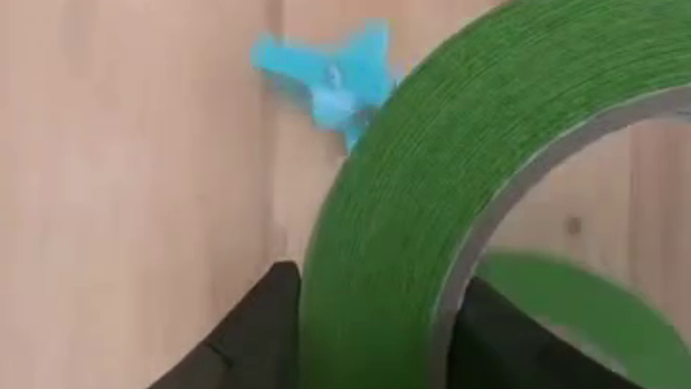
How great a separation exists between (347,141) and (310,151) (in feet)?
0.042

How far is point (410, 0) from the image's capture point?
210 millimetres

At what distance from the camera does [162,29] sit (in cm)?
21.0

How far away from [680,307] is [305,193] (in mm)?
124

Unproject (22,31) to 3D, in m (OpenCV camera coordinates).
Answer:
(-0.115, -0.058, 0.211)

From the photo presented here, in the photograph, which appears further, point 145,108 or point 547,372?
point 145,108

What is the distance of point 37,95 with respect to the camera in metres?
0.209

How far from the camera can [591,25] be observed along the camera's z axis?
0.094m

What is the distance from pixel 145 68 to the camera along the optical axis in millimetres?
209

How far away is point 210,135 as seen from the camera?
208 millimetres

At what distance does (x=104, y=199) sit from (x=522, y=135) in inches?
6.19

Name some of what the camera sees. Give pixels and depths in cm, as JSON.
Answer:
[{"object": "green tape roll", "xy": [613, 199], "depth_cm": 20.5}]

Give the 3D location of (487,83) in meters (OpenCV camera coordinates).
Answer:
(0.021, -0.016, 0.093)

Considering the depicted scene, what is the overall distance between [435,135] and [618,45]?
0.030m

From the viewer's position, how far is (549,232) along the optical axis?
20.5 cm

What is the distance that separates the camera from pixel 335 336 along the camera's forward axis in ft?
0.298

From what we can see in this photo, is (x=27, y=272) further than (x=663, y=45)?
Yes

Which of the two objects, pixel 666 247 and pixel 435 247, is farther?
pixel 666 247
